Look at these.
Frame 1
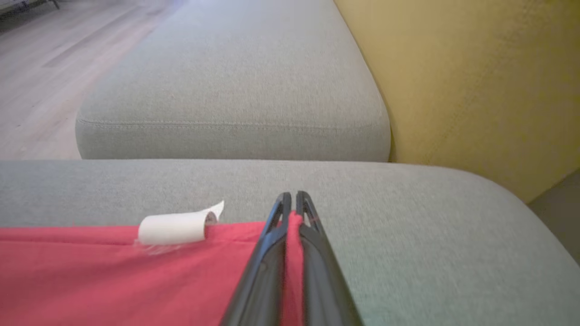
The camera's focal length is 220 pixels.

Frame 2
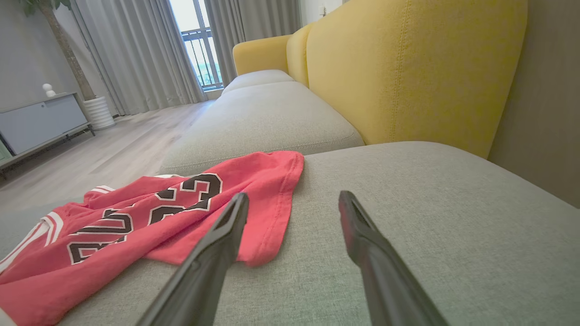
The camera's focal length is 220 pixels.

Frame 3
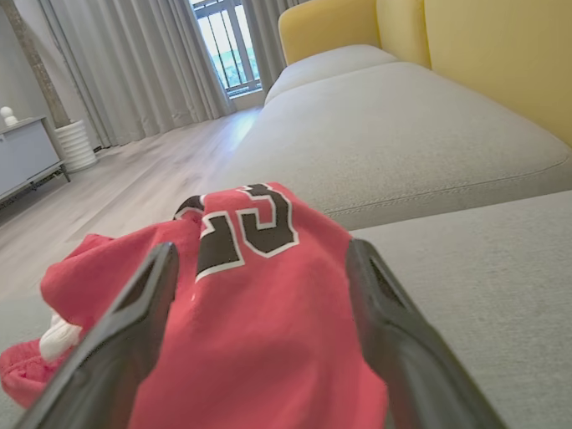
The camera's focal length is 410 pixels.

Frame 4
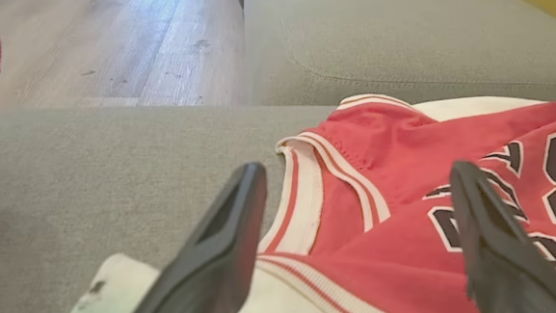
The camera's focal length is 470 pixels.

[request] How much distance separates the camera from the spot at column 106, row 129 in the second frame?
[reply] 104.7 inches
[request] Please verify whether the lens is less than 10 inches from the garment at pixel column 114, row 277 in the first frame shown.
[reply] yes
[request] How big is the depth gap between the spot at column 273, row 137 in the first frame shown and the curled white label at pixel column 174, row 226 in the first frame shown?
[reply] 7.1 inches
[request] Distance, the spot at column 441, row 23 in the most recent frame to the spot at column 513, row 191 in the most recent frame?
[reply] 18.6 inches
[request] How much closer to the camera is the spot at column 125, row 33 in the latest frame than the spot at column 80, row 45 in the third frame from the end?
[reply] 46.8 inches
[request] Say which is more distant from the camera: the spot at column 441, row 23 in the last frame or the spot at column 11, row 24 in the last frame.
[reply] the spot at column 11, row 24 in the last frame
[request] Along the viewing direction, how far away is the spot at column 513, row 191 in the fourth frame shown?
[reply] 8.9 inches
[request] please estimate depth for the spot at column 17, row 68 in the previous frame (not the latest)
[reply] 119.0 inches
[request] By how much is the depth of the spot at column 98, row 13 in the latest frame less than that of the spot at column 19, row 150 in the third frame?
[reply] 28.4 inches
